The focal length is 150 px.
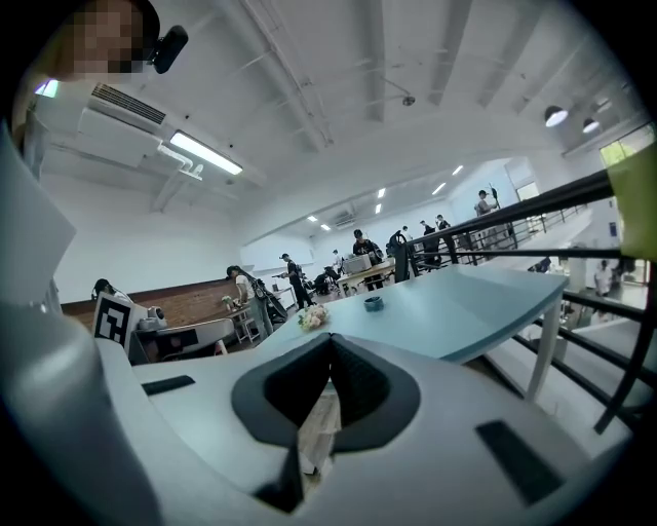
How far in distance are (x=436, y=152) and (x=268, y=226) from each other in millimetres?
3834

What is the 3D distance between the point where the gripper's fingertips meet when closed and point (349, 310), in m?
0.74

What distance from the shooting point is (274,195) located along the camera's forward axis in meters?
3.19

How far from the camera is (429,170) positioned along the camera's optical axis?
2.41 meters

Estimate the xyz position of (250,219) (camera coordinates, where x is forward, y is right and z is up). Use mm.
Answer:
(3382, -1840, 949)

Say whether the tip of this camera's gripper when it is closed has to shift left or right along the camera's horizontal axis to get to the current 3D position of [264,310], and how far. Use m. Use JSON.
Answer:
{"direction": "left", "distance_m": 1.021}

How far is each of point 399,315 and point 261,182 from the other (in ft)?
11.98

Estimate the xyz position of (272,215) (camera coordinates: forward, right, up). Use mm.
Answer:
(3229, -1239, 973)

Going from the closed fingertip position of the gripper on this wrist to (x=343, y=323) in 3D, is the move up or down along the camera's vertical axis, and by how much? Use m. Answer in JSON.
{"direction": "down", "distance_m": 0.227}

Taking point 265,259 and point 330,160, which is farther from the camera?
point 265,259

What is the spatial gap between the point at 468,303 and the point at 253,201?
4.01m

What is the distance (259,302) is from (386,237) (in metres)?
4.50

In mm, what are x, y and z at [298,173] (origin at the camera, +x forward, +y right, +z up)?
(3027, -656, 1840)

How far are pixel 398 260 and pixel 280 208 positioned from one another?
2622 mm

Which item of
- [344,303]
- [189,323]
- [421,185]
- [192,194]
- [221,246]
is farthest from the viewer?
[421,185]

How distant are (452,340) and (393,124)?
383.8 centimetres

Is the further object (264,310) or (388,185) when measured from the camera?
(388,185)

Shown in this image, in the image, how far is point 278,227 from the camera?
3208 mm

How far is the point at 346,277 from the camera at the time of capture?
8.284ft

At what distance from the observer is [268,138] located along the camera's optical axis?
2214mm

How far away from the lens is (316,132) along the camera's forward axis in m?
2.33

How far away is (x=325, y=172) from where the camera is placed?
288.7 cm

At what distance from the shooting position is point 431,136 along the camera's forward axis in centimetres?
232.1

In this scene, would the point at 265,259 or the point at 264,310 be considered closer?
the point at 264,310

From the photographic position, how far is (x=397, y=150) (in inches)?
99.28

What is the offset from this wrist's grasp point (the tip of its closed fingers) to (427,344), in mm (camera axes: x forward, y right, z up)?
(211, 249, -157)

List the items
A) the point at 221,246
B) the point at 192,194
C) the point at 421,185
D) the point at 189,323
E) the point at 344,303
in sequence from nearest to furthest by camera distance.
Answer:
the point at 344,303 → the point at 189,323 → the point at 192,194 → the point at 221,246 → the point at 421,185
